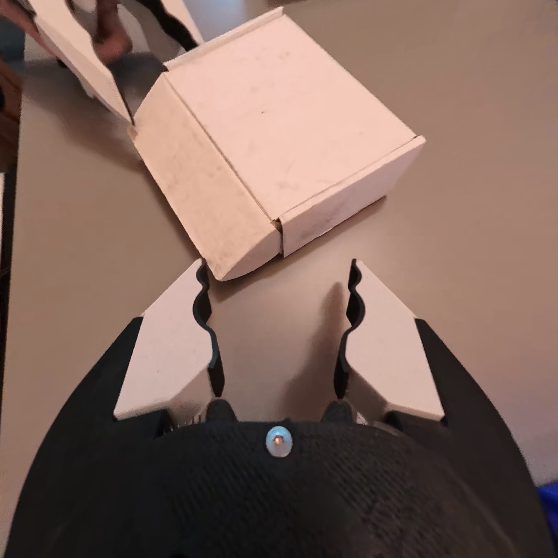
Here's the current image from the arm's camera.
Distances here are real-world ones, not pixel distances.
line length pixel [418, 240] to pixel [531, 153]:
0.134 metres
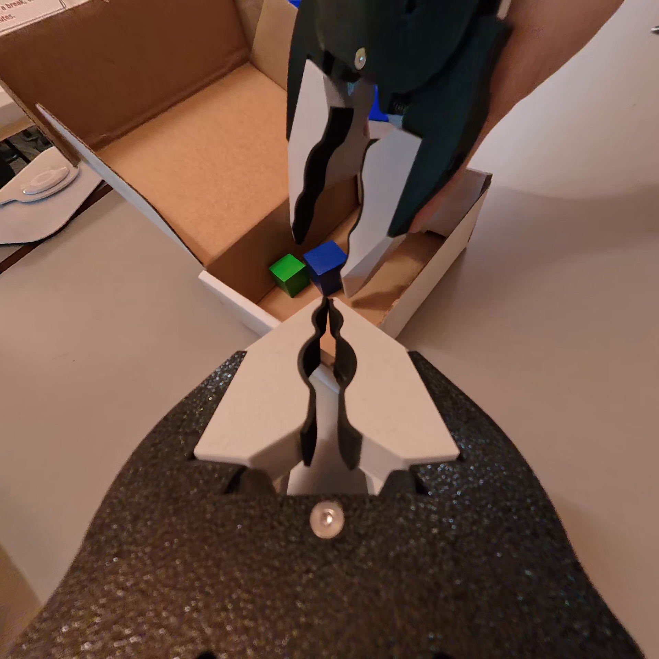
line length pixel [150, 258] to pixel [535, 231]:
0.332 metres
